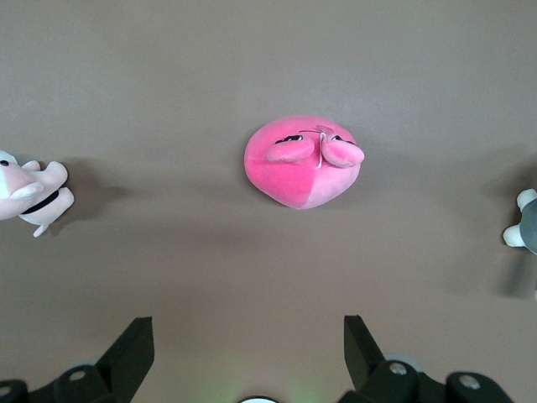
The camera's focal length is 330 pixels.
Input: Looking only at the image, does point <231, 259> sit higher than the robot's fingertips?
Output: yes
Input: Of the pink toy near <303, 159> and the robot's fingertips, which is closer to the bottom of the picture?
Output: the robot's fingertips
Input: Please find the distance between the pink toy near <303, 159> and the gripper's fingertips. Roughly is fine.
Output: 31 cm
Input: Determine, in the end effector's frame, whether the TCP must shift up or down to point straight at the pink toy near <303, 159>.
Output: up
